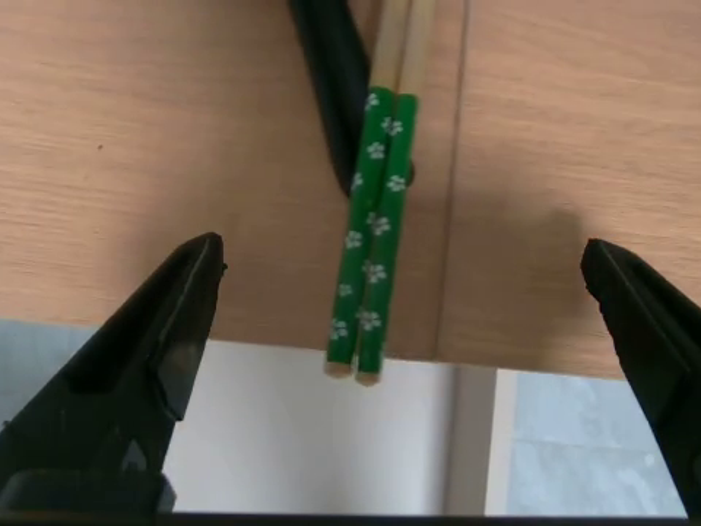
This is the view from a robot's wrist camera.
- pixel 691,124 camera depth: 15.7 cm
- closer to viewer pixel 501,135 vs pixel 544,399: Pixel 501,135
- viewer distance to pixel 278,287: 15.3 cm
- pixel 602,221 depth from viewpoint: 15.8 cm
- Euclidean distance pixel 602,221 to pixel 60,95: 18.0 cm
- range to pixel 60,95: 15.2 cm
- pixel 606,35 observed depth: 15.8 cm
